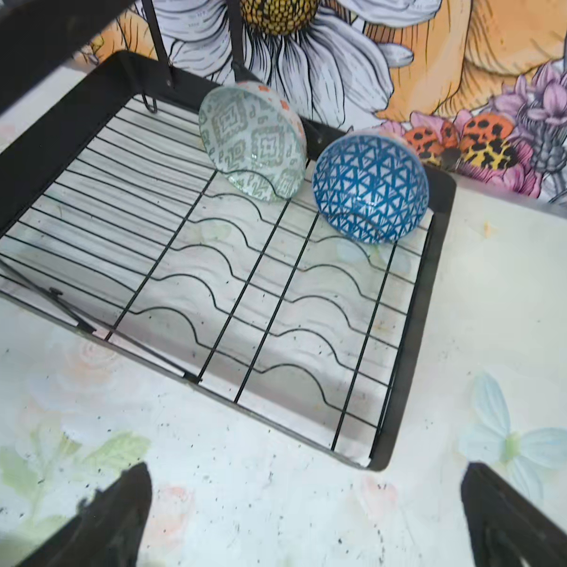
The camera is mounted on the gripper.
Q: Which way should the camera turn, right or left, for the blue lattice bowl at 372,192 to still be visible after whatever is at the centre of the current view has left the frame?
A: Right
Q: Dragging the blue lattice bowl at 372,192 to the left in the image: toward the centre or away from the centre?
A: Toward the centre
